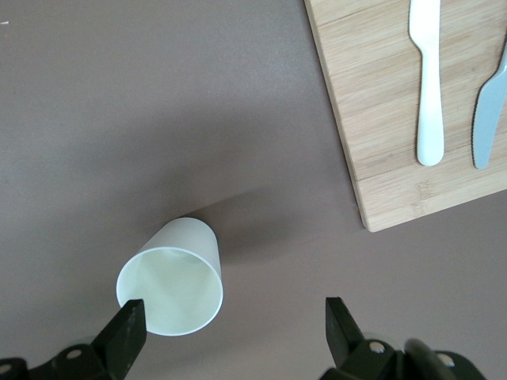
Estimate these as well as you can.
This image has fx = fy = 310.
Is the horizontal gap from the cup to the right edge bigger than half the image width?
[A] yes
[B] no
A
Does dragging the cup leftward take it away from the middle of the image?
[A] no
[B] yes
B
